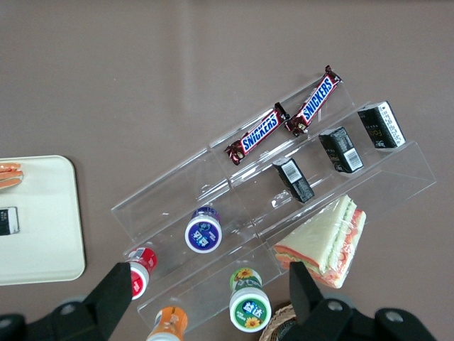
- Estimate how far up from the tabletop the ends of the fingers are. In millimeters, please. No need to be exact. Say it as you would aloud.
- four hundred twenty millimetres
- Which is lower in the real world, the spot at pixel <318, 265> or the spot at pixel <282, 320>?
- the spot at pixel <282, 320>
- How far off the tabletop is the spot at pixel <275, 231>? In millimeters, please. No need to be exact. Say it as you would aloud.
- one hundred forty-one millimetres
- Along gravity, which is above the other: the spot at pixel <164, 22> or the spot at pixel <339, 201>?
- the spot at pixel <339, 201>
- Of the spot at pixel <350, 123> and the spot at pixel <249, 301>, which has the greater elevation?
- the spot at pixel <249, 301>
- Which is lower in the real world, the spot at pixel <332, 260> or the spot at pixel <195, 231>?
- the spot at pixel <195, 231>
